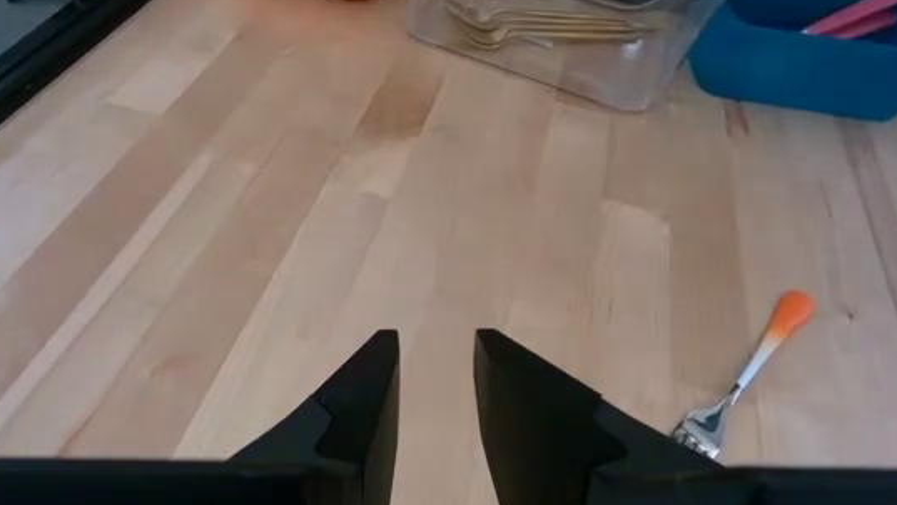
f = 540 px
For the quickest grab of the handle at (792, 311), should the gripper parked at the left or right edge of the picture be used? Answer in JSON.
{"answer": "right"}
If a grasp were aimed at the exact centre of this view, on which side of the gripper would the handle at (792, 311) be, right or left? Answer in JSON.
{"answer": "right"}
